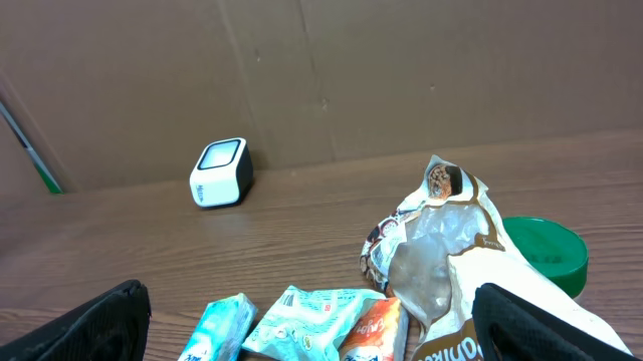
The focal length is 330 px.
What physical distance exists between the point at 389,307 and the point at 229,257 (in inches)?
9.86

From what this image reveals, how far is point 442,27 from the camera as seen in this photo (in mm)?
503

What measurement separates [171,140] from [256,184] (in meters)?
0.251

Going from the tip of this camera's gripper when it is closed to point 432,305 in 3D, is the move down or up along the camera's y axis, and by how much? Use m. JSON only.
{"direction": "down", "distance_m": 0.058}

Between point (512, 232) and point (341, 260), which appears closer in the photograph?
point (512, 232)

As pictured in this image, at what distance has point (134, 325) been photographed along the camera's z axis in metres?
0.087

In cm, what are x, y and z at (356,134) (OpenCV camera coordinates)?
(7.1, -8.4, 61.8)

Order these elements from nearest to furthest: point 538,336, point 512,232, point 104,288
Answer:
point 538,336, point 512,232, point 104,288

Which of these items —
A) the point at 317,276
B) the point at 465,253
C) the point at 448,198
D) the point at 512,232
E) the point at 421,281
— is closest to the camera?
the point at 465,253

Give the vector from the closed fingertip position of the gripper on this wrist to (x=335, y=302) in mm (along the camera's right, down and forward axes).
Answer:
(14, 68, 178)

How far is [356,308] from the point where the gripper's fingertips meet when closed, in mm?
171

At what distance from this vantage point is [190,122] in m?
0.697

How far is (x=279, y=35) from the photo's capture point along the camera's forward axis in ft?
1.857

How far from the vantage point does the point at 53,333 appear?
64 millimetres

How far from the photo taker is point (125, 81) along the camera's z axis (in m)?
0.691

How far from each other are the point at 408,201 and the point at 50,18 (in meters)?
0.803

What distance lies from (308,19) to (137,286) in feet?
1.779

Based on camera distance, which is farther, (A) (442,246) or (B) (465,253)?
(A) (442,246)

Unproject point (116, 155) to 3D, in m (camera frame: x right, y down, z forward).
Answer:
(-0.498, -0.057, 0.797)

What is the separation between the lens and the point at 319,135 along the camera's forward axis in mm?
636

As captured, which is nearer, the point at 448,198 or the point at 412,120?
the point at 448,198

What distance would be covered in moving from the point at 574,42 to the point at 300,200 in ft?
1.547

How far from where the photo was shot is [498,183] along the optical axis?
1.475 ft

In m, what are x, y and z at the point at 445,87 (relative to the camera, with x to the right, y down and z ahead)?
(0.211, -0.153, 0.542)

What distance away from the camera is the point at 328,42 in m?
0.553

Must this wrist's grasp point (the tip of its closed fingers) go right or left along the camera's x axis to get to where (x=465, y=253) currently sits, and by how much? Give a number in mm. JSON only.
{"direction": "right", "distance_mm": 98}

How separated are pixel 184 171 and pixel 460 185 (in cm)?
65.2
